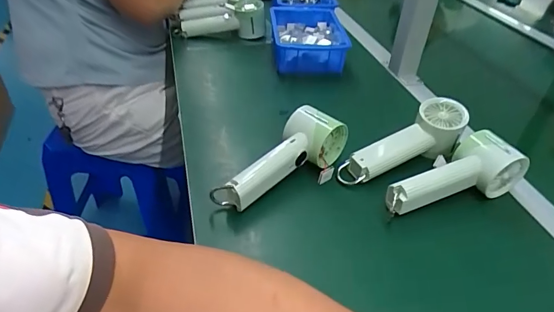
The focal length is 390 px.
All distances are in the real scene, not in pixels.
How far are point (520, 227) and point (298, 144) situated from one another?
0.921 ft

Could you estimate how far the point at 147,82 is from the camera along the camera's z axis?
0.889 m

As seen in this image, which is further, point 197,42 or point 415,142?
point 197,42

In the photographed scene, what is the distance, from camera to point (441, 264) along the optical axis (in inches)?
19.14

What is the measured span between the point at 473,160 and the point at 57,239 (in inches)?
17.11

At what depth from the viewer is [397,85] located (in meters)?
0.721

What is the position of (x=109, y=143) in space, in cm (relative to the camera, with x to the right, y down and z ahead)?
(-38.1, -2.8, 88.6)

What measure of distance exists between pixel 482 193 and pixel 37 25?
0.834m

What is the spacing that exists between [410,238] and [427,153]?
0.118 m

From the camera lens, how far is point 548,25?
1082 mm

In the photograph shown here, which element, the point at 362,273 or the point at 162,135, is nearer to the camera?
the point at 362,273

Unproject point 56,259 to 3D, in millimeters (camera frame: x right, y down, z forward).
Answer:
(-149, 70, 263)

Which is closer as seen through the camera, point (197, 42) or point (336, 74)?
point (336, 74)

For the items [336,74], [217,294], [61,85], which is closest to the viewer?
[217,294]

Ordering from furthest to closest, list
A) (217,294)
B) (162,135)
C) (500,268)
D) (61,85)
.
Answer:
(162,135)
(61,85)
(500,268)
(217,294)

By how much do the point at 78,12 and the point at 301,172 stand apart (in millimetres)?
587

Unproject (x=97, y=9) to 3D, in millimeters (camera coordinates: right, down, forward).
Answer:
(-353, -288, 770)

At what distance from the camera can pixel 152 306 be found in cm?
29.1

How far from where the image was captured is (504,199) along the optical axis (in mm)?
473

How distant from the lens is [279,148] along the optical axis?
467 mm

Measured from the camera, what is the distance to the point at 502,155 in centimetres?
45.4

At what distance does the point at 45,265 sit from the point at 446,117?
0.478 m

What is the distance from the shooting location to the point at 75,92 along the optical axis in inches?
32.37
